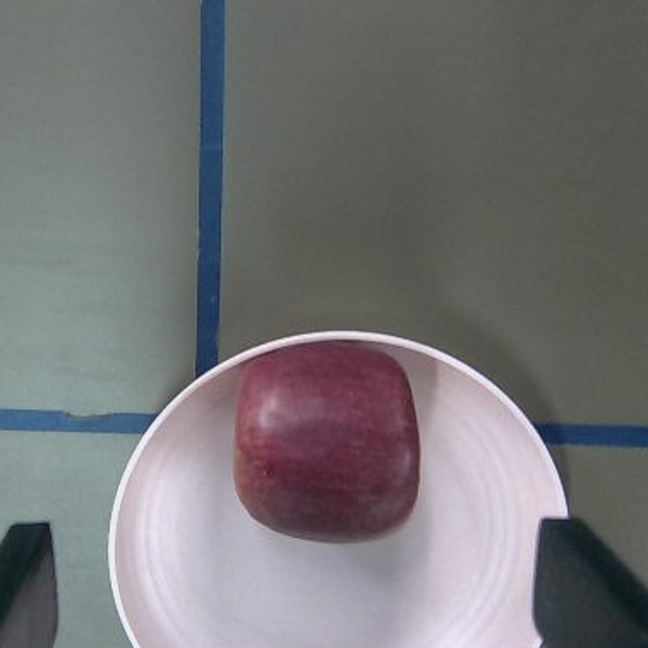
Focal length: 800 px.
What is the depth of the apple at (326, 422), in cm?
29.5
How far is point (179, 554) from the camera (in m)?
0.365
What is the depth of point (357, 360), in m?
0.294
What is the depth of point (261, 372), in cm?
29.7
